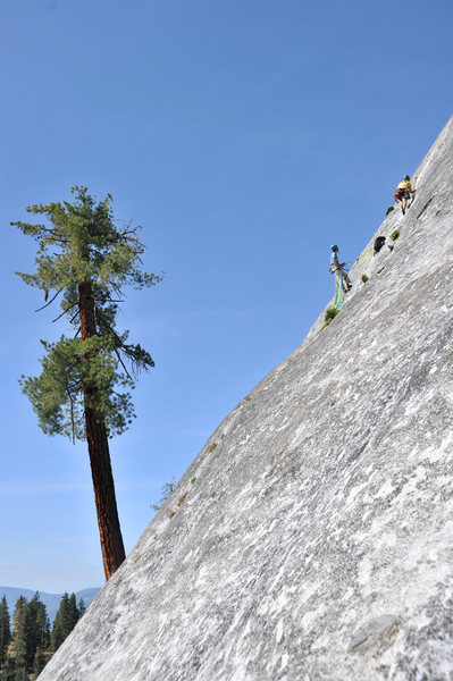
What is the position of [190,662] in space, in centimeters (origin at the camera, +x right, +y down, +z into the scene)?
(-34, 298, 434)

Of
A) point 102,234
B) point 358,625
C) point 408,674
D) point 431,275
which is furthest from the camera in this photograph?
point 102,234

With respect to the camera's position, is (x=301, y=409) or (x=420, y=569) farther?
(x=301, y=409)

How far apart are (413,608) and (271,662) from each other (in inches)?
44.9

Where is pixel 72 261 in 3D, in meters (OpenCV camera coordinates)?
(-5.42, -2.77, 16.50)

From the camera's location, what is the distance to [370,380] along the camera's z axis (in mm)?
6242

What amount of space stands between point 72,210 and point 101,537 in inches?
446

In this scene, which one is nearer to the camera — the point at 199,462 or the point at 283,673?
the point at 283,673

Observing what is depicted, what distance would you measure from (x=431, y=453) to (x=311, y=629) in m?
1.68

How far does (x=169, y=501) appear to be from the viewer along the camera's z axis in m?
10.6

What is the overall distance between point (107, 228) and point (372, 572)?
16.8 metres

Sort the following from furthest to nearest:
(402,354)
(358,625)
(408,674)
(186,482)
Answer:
(186,482)
(402,354)
(358,625)
(408,674)

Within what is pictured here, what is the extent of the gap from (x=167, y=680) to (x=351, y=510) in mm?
2366

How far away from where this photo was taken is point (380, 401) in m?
5.52

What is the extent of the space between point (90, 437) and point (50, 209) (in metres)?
8.37

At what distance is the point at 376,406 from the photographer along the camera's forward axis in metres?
5.51

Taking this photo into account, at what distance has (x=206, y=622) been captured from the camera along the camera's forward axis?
474 centimetres

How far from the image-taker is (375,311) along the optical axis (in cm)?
858

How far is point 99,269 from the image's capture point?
1681cm

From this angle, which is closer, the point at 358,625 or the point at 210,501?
the point at 358,625

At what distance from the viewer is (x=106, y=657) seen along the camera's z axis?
6.43 m

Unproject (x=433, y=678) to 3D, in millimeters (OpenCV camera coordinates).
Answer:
(1082, 1769, 2461)

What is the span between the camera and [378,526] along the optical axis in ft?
12.1
